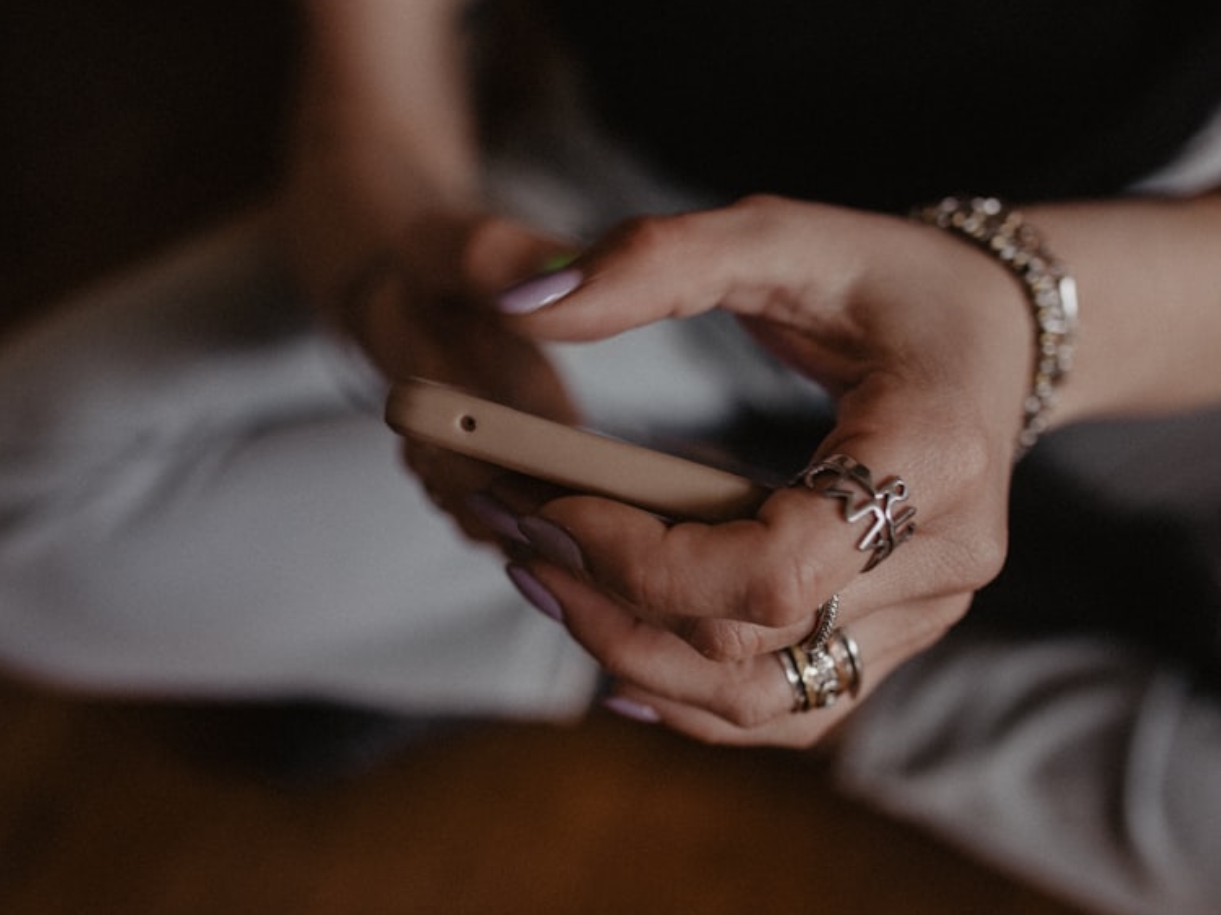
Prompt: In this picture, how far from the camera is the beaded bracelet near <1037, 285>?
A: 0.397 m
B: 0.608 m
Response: A

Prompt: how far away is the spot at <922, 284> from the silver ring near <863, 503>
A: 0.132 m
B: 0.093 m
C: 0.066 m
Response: C

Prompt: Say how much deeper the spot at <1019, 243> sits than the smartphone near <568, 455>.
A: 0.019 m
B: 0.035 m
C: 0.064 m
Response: C

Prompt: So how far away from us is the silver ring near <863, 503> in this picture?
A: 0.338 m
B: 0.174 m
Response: A

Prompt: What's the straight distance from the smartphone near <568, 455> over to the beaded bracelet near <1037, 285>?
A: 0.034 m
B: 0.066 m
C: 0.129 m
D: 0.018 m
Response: C

